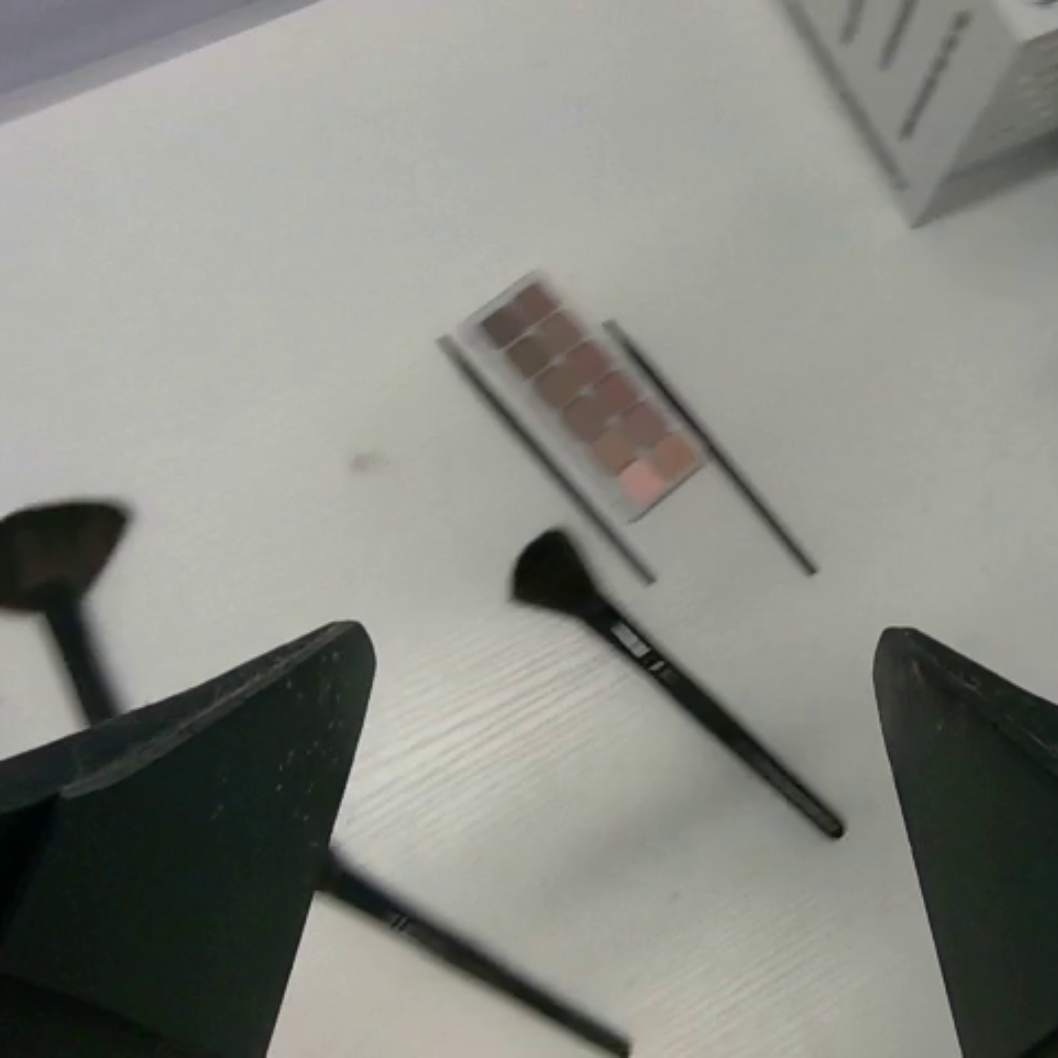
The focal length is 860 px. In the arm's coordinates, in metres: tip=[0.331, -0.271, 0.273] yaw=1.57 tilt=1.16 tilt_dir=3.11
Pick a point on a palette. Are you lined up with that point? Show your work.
Palette: pixel (554, 364)
Going straight down, the gripper lands at: (599, 734)
Offset right in the picture ≈ -0.027 m
Offset up in the picture ≈ 0.178 m
Picture right, in the arm's axes = (cos(yaw), sin(yaw)) = (cos(1.57), sin(1.57)) = (0.001, 1.000)
Picture up, in the arm's axes = (-sin(yaw), cos(yaw)) = (-1.000, 0.001)
Move = offset right × picture right + offset up × picture up = -0.027 × (0.001, 1.000) + 0.178 × (-1.000, 0.001) = (-0.178, -0.027) m
New position = tip + move = (0.331, -0.271) + (-0.178, -0.027) = (0.153, -0.298) m
Distance to move = √((-0.178)² + (-0.027)²) = 0.180 m
Lined up (within 0.02 m)? 0.180 ≥ 0.02, so no
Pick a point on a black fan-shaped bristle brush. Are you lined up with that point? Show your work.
Black fan-shaped bristle brush: pixel (554, 578)
Going straight down, the gripper lands at: (599, 734)
Offset right in the picture ≈ -0.023 m
Offset up in the picture ≈ 0.070 m
Picture right, in the arm's axes = (cos(yaw), sin(yaw)) = (cos(1.57), sin(1.57)) = (0.001, 1.000)
Picture up, in the arm's axes = (-sin(yaw), cos(yaw)) = (-1.000, 0.001)
Move = offset right × picture right + offset up × picture up = -0.023 × (0.001, 1.000) + 0.070 × (-1.000, 0.001) = (-0.070, -0.023) m
New position = tip + move = (0.331, -0.271) + (-0.070, -0.023) = (0.261, -0.294) m
Distance to move = √((-0.070)² + (-0.023)²) = 0.074 m
Lined up (within 0.02 m)? 0.074 ≥ 0.02, so no
